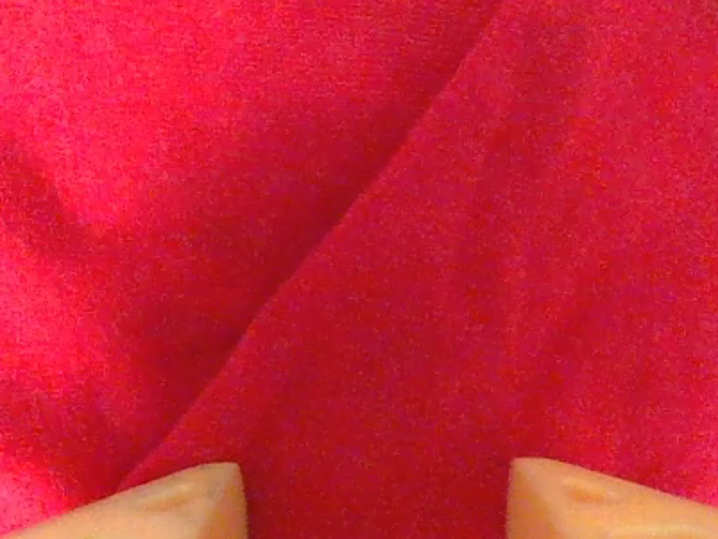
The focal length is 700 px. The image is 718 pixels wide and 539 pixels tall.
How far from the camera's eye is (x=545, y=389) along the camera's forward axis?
97 millimetres

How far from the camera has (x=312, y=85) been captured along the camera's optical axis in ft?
0.286

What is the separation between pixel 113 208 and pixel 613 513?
0.227 feet

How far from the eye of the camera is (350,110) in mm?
88

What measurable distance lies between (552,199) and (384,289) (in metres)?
0.025

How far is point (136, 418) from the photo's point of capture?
0.309 feet

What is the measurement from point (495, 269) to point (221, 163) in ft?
0.125

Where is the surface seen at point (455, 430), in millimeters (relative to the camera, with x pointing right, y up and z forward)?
(13, -22, 96)

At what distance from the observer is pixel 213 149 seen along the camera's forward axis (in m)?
0.089

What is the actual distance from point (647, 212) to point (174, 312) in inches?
2.54

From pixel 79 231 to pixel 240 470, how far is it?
1.47 inches

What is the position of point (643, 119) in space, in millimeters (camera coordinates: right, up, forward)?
(38, 20, 90)

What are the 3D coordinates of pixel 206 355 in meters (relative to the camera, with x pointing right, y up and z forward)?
(-0.020, -0.011, 0.095)

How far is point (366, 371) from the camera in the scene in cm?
9.3

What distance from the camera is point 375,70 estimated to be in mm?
87

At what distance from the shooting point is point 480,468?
0.097 metres

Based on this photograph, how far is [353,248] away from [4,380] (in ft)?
0.157

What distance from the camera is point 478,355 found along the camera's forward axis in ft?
0.309
